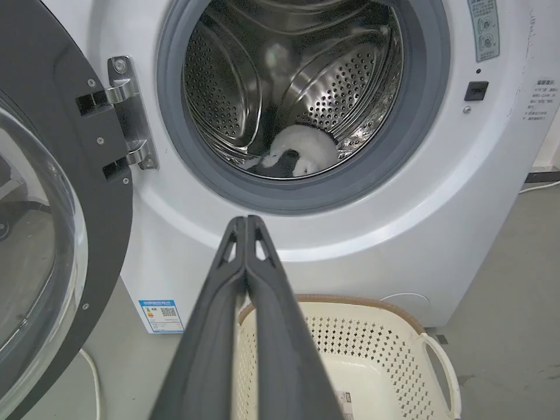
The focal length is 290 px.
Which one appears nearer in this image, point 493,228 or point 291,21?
point 493,228

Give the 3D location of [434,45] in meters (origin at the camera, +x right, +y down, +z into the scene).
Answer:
(0.165, -0.177, 0.314)

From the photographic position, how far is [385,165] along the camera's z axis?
400 millimetres

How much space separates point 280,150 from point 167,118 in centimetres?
27.7

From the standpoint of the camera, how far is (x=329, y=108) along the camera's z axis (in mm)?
713

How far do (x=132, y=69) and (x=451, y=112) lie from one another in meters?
0.383

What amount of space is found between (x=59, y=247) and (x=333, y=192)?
344mm

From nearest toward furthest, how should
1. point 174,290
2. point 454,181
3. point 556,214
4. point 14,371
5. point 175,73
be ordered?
point 14,371, point 175,73, point 454,181, point 174,290, point 556,214

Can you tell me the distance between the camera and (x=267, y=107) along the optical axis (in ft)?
2.345

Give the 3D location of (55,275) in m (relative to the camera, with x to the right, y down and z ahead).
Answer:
(-0.225, 0.067, 0.258)

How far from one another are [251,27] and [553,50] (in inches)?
19.73

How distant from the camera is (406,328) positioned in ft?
1.579

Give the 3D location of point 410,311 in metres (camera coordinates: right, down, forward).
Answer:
(0.239, 0.188, 0.560)

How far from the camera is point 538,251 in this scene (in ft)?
2.641

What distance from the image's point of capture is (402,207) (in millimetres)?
438

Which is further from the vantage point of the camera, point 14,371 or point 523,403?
point 523,403

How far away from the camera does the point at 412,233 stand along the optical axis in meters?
0.445

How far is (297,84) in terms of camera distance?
690mm

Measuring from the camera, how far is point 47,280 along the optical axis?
0.262 m

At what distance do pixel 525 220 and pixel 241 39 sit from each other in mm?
957

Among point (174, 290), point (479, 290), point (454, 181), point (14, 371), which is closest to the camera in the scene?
point (14, 371)

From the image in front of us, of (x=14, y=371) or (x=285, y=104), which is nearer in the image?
(x=14, y=371)

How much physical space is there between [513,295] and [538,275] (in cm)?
11.6
